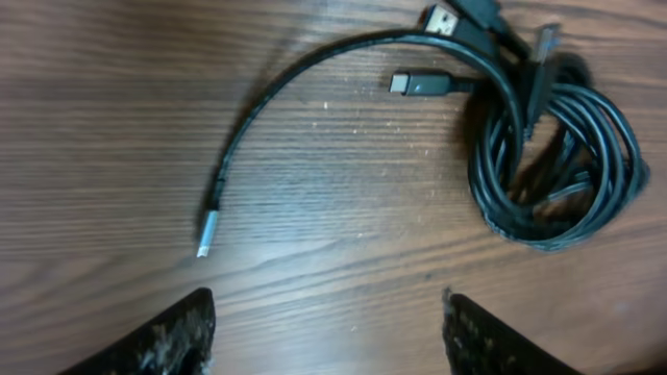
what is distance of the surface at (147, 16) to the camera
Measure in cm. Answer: The depth is 12.9 centimetres.
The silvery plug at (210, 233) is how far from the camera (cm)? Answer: Maybe 17.4 centimetres.
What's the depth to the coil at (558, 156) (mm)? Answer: Roughly 188 millimetres from the viewpoint.
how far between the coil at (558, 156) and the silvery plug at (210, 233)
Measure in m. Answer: 0.194 metres or so.
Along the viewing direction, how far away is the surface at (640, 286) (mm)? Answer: Its depth is about 273 millimetres.
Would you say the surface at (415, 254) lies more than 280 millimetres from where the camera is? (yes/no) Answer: no
